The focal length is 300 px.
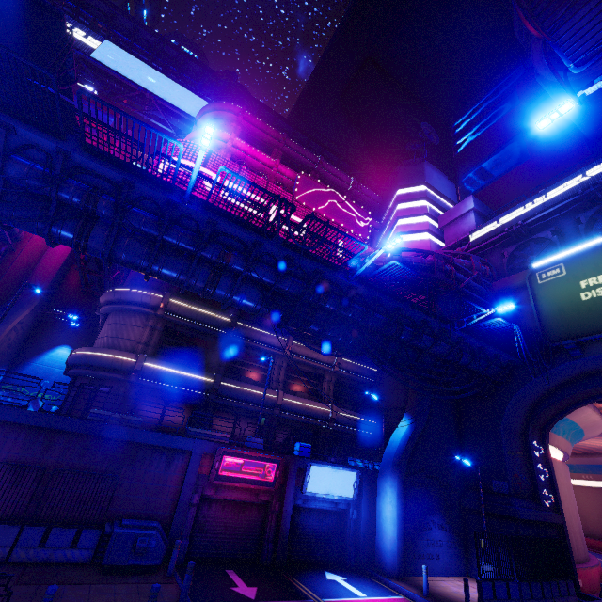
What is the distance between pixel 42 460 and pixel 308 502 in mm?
12817

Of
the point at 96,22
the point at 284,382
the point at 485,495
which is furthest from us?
the point at 96,22

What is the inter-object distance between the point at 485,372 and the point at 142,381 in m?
21.3

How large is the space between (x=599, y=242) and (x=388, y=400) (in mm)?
18031

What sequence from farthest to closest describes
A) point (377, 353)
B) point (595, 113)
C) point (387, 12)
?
1. point (387, 12)
2. point (595, 113)
3. point (377, 353)

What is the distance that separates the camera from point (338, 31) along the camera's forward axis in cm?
5619

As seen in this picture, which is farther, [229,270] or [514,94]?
[514,94]

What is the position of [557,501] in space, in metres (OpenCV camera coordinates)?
(16.55, 12.97, 19.44)

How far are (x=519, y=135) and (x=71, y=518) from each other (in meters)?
53.4

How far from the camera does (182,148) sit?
9.38 meters

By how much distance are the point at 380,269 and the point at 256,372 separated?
48.1 feet

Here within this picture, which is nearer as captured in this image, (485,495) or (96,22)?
(485,495)

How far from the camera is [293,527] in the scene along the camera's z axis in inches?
641

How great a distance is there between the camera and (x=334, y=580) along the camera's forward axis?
14125mm

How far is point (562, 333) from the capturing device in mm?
17844

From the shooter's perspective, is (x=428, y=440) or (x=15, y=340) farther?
(x=15, y=340)

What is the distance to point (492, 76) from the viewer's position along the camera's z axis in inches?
2062

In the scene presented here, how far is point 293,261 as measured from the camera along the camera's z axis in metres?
13.4

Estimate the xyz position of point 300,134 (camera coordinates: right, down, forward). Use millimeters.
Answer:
(-69, -24389, 44219)

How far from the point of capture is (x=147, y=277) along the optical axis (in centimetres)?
1257

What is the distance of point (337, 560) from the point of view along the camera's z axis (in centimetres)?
1681

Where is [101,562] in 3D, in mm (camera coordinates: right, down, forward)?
(-7066, 9261, 10641)

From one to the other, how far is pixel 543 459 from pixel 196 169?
27.3 m
